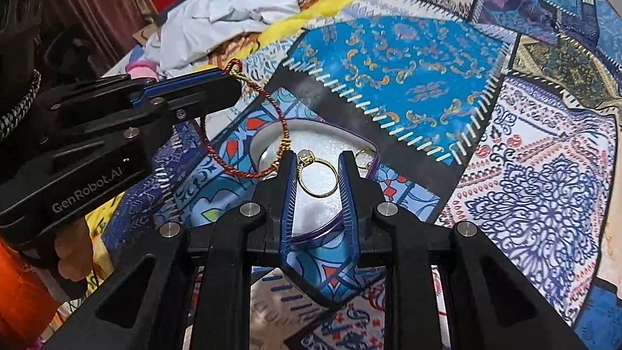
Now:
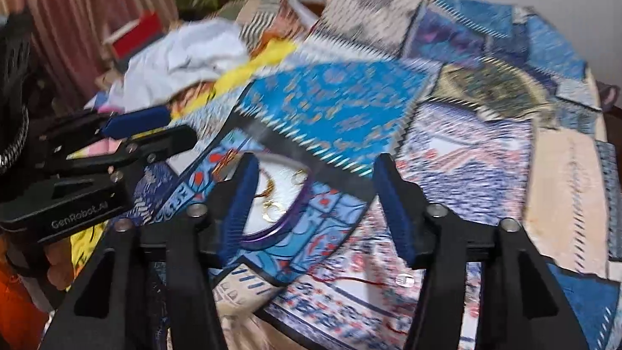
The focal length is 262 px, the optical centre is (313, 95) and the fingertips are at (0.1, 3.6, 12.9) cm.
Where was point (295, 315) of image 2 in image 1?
out of view
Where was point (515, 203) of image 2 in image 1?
[598, 216]
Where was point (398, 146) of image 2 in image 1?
[480, 127]
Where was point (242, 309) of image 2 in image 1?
[271, 330]
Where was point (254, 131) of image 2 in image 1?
[306, 93]
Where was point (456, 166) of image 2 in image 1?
[543, 161]
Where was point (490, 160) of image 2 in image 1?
[581, 159]
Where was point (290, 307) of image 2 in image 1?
[336, 343]
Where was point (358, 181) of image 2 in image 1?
[431, 169]
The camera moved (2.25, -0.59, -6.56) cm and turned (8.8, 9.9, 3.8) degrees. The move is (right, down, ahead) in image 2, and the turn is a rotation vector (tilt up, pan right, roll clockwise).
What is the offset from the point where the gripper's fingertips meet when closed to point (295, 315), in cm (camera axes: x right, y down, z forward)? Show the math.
Match in image 1: out of view, so can't triangulate
Estimated depth ≈ 13.1 cm
Right of the camera ≈ -1.2 cm
Down from the camera ≈ 15.0 cm
From the fingertips = (right, down, depth) − fingertips = (-1.2, 15.0, 13.1) − (0.1, 3.6, 12.9) = (-1.3, 11.4, 0.2) cm
Between the fingers? no
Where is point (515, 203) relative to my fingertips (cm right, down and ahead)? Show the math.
Match in image 1: (598, 216)
Lens distortion: too large to triangulate
Estimated depth ≈ 18.0 cm
Right of the camera ≈ 19.6 cm
Down from the camera ≈ 10.4 cm
From the fingertips = (right, down, depth) − fingertips = (19.6, 10.4, 18.0) − (0.1, 3.6, 12.9) = (19.5, 6.8, 5.1) cm
Between the fingers? no
